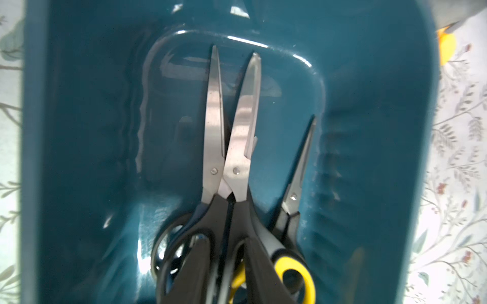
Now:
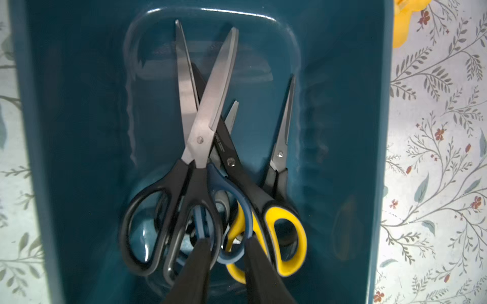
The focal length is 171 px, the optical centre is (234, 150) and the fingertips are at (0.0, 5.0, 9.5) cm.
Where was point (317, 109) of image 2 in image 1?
[337, 157]
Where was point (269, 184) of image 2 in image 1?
[280, 227]
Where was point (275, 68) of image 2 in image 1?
[296, 106]
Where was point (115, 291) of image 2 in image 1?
out of view
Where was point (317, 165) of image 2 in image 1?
[329, 212]
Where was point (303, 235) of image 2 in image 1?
[312, 289]
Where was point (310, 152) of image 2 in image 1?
[324, 198]
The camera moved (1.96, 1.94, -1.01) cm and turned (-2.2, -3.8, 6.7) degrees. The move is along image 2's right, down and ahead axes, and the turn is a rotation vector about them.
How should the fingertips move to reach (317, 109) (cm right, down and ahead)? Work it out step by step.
In image 1: (337, 157)
Lens distortion: small
Without the rotation = (337, 157) rotated by (2.2, 3.8, -6.7) degrees = (353, 137)
Shift in x = 353 - 317 = 36 px
Pixels from centre = 353 - 234 = 119 px
Depth = (focal length * move right - pixels from centre * move ahead) / shift = (171 * 1.96 - 119 * (-1.01)) / 36 = (335.16 - (-120.19)) / 36 = 455.35 / 36 = 12.6 cm
Right of the camera = (x - centre x) * depth / focal length = (317 - 234) * 12.6 / 171 = 6.1 cm
Down from the camera = (y - centre y) * depth / focal length = (109 - 150) * 12.6 / 171 = -3.0 cm
Offset = (right, down, depth) - fingertips = (6.1, -3.0, 12.6) - (0.0, 5.0, 9.5) = (6.1, -8.0, 3.1) cm
Between the fingers? no
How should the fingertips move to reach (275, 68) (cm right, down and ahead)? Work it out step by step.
In image 1: (296, 106)
Lens distortion: small
Without the rotation = (296, 106) rotated by (2.2, 3.8, -6.7) degrees = (304, 90)
Shift in x = 304 - 275 = 29 px
Pixels from centre = 304 - 234 = 70 px
Depth = (focal length * move right - pixels from centre * move ahead) / shift = (171 * 1.96 - 70 * (-1.01)) / 29 = (335.16 - (-70.7)) / 29 = 405.86 / 29 = 14.0 cm
Right of the camera ~ 3.4 cm
Down from the camera ~ -6.4 cm
Offset = (right, down, depth) - fingertips = (3.4, -6.4, 14.0) - (0.0, 5.0, 9.5) = (3.4, -11.4, 4.5) cm
Between the fingers? no
